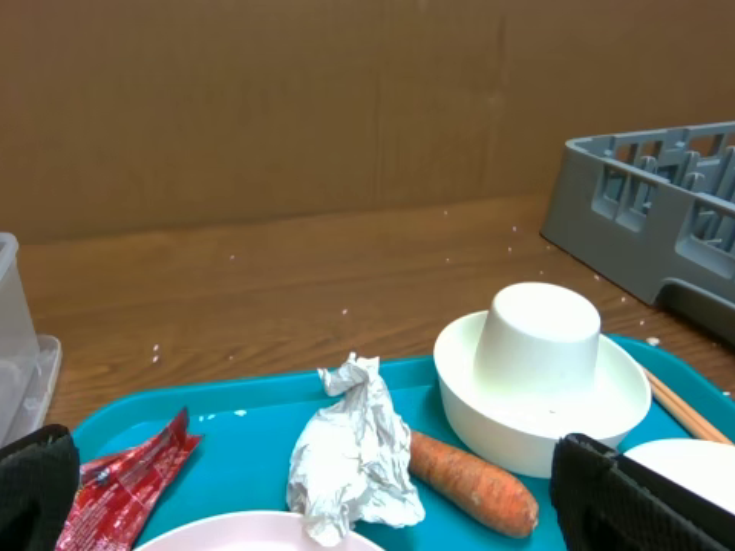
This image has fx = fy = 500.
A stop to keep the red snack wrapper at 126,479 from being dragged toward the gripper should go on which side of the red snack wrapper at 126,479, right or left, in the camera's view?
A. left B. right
B

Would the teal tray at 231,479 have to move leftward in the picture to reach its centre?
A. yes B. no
B

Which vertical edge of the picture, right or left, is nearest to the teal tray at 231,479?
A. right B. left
B

